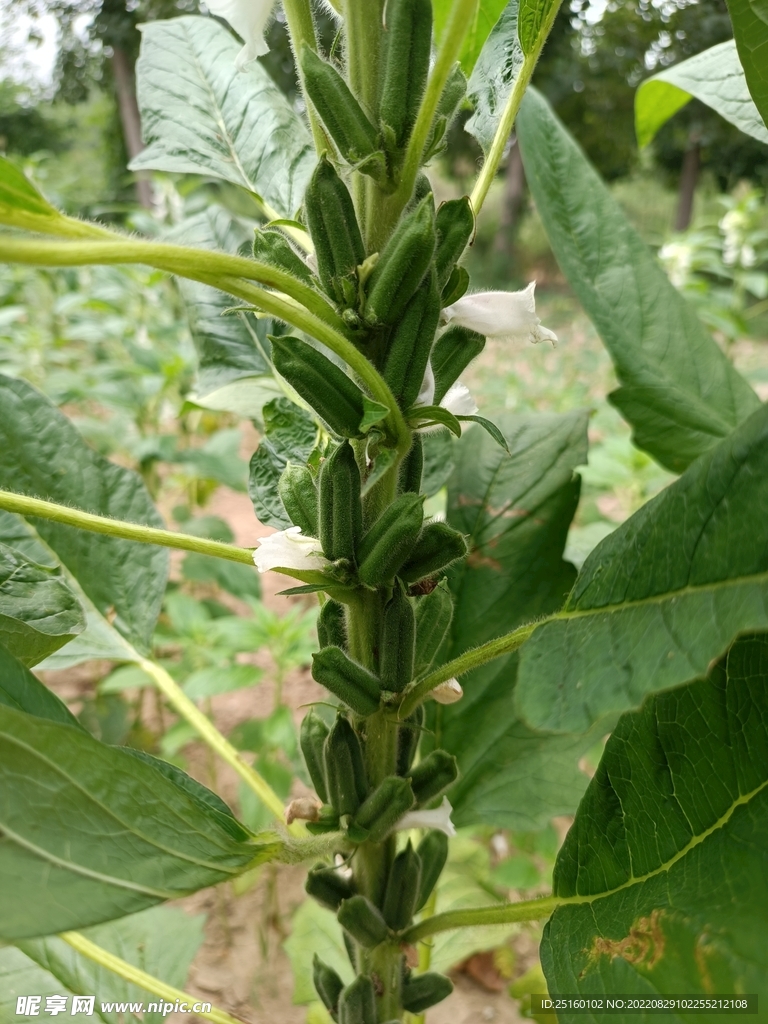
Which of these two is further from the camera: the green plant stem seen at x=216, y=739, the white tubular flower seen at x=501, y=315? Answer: the green plant stem
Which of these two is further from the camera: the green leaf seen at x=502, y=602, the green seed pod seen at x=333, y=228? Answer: the green leaf
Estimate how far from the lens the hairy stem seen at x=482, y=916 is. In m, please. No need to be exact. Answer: approx. 0.21 metres
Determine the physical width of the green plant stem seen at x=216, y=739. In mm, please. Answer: approx. 4 millimetres
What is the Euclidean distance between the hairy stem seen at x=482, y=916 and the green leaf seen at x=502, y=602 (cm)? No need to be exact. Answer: approx. 7 centimetres
